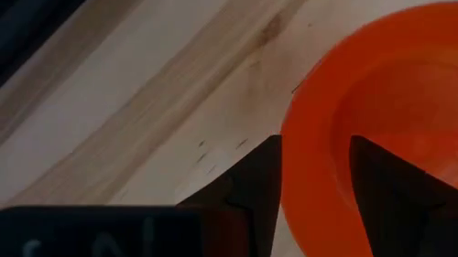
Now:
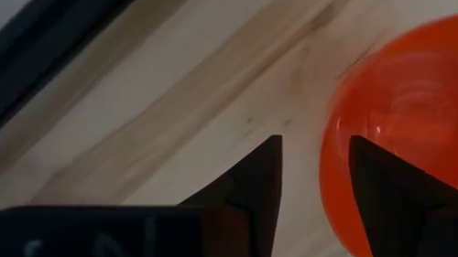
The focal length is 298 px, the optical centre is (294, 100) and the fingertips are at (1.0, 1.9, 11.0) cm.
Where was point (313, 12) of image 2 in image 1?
[261, 24]
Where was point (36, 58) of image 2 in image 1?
out of view
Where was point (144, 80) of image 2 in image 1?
[85, 106]
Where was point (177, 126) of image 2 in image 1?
[124, 155]
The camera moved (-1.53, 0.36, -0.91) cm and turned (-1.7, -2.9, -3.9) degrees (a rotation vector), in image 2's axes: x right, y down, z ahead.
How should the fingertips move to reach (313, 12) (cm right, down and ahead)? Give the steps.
In image 1: (261, 24)
Lens distortion: small
With the camera's turn undone = (261, 24) rotated by (1.7, 2.9, 3.9) degrees = (282, 13)
Parallax in x = 282 − 313 = -31 px
Pixels from centre = 282 − 294 = -12 px
Depth = (focal length × move right − pixels from centre × move ahead) ÷ parallax = (298 × (-1.53) − (-12) × (-0.91)) ÷ (-31) = (-455.94 − 10.92) ÷ (-31) = -466.86 ÷ (-31) = 15.1 cm
Right of the camera = (x − centre x) × depth ÷ focal length = (313 − 294) × 15.1 ÷ 298 = 1.0 cm
Down from the camera = (y − centre y) × depth ÷ focal length = (12 − 100) × 15.1 ÷ 298 = -4.5 cm
Offset = (right, down, depth) − fingertips = (1.0, -4.5, 15.1) − (1.0, 1.9, 11.0) = (0.0, -6.4, 4.1) cm
Between the fingers? no
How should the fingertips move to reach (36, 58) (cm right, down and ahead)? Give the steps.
In image 1: out of view, so can't triangulate
Depth by eye ≈ 13.1 cm
Right of the camera ≈ -11.5 cm
Down from the camera ≈ -1.9 cm
Offset = (right, down, depth) − fingertips = (-11.5, -1.9, 13.1) − (1.0, 1.9, 11.0) = (-12.5, -3.8, 2.1) cm
Between the fingers? no
